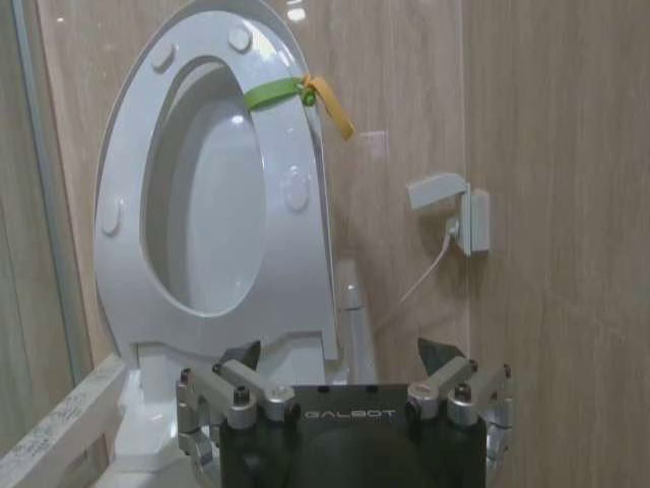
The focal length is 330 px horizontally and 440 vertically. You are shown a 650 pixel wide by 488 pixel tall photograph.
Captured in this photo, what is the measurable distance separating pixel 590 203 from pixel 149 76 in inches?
24.41

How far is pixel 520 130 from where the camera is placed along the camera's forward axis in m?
0.513

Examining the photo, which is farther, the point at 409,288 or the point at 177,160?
the point at 409,288

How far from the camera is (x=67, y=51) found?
870mm

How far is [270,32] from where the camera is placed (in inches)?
19.97

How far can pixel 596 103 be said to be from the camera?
1.112 feet

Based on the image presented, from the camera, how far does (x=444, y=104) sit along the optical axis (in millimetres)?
791

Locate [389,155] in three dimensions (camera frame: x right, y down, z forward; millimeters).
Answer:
(156, -170, 817)

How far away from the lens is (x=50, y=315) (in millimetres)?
903

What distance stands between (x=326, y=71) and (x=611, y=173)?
62.2cm

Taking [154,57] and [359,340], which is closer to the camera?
[154,57]

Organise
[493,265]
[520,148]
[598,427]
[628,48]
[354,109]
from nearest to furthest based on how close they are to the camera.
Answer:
[628,48] → [598,427] → [520,148] → [493,265] → [354,109]

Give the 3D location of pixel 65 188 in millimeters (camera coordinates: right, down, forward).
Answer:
(-727, -120, 910)

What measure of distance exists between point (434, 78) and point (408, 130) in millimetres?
107

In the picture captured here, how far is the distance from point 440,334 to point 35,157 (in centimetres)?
111.3

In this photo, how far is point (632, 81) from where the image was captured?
0.293m

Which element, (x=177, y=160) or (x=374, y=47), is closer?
(x=177, y=160)

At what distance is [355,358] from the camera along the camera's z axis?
66.1 centimetres

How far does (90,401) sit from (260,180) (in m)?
0.386

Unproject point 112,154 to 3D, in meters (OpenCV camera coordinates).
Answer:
(-0.339, -0.109, 0.518)

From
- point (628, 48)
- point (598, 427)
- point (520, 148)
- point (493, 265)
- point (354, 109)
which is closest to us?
point (628, 48)

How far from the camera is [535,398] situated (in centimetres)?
50.7

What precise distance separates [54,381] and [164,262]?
66.8cm
